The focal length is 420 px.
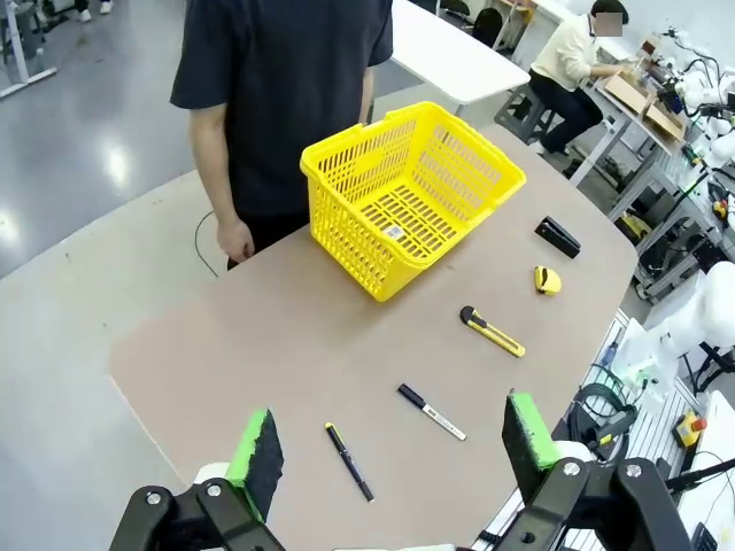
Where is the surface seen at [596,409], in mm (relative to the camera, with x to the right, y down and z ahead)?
(573, 323, 891)

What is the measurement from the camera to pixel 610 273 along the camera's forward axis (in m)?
0.94

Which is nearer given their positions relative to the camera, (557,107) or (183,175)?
(183,175)

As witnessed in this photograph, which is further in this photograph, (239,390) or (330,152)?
(330,152)

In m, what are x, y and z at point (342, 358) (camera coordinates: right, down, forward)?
(-0.038, 0.126, 0.651)

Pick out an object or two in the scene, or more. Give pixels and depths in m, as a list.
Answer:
- basket (414,195): 0.877 m

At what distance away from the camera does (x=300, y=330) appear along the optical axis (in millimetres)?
658

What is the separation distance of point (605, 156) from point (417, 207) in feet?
9.30

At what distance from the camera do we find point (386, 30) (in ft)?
2.47

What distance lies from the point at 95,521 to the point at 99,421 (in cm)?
36.7

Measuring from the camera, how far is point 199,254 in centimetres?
165.3

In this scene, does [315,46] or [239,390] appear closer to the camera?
[239,390]

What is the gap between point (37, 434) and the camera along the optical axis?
109.2 centimetres

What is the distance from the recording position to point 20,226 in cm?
147.9

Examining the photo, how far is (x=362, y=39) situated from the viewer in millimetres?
681

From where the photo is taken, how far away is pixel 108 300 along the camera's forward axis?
143.8cm

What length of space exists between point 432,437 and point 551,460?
0.56m

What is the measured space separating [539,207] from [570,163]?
7.391 feet
